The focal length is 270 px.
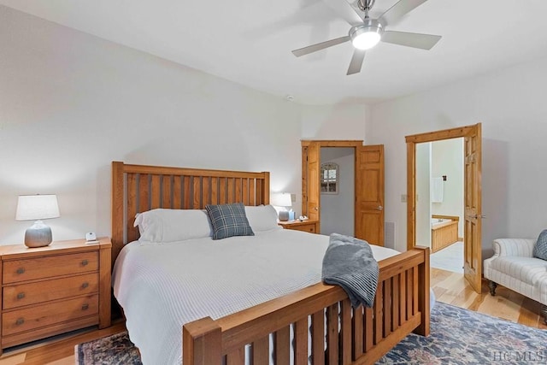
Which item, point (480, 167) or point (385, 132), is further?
point (385, 132)

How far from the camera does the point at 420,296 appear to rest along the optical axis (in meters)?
2.09

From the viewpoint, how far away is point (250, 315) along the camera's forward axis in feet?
3.33

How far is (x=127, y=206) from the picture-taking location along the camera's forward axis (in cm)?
281

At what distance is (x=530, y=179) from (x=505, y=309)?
5.28 ft

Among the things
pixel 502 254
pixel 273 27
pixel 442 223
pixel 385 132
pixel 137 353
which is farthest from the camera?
pixel 442 223

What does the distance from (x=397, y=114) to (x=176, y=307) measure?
4.47 m

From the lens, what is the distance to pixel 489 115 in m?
3.53

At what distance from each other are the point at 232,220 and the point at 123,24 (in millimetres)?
2134

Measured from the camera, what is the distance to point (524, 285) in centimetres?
257

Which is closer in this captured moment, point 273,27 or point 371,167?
point 273,27

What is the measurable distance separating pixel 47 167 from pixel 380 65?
12.2 ft

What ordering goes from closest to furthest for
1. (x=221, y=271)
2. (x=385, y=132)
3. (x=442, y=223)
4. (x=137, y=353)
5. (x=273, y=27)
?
(x=221, y=271), (x=137, y=353), (x=273, y=27), (x=385, y=132), (x=442, y=223)

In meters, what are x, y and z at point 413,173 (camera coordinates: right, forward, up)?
(2.22, 4.26, 0.15)

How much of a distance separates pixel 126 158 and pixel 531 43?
14.5ft

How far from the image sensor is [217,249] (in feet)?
7.39

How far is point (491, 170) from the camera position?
3.53 metres

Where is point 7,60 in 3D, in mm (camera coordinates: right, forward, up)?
(-2289, 2303, 1051)

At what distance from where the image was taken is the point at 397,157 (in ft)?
14.8

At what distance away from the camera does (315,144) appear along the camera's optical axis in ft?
15.2

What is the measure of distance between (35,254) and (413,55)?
4.08 meters

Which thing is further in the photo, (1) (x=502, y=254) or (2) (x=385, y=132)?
(2) (x=385, y=132)

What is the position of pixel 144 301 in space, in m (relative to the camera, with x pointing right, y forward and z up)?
(-0.74, 1.52, -0.67)
